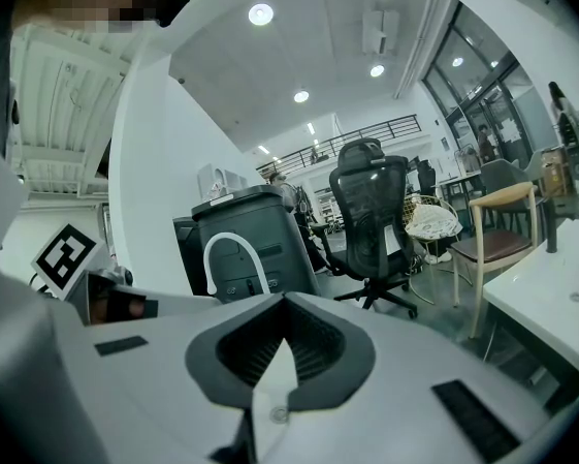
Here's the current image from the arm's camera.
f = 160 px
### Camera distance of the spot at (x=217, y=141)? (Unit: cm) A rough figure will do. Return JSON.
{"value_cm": 253}

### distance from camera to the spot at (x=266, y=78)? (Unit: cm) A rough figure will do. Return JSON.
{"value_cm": 349}

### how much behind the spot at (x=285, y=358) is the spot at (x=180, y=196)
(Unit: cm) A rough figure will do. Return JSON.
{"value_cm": 122}

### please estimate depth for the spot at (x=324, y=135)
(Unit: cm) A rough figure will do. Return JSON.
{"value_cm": 541}

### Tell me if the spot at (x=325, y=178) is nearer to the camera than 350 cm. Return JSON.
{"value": false}

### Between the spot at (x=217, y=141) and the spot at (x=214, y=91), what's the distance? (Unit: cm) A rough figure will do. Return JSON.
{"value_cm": 302}

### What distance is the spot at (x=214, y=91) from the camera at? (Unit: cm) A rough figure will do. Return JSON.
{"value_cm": 350}

